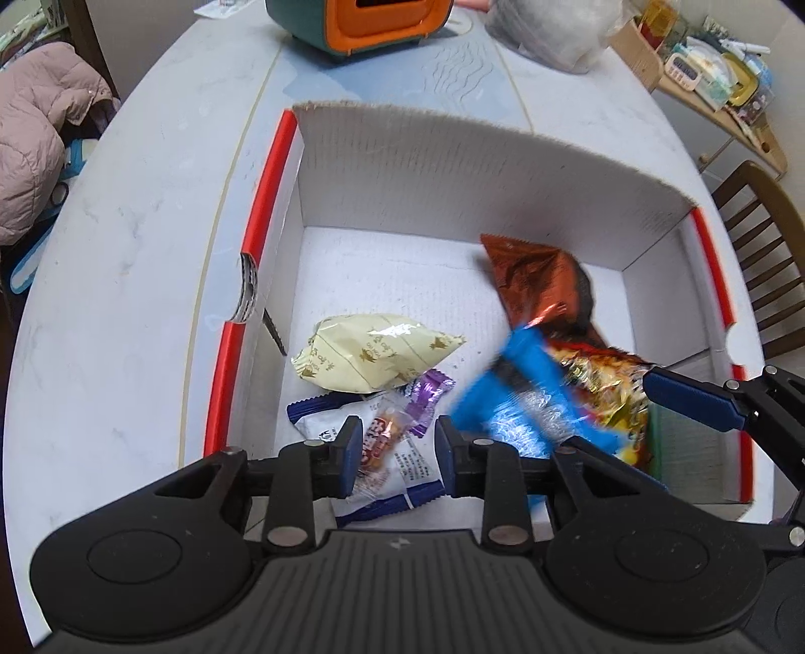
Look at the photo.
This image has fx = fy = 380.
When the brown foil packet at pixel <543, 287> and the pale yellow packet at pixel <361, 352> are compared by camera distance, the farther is the brown foil packet.
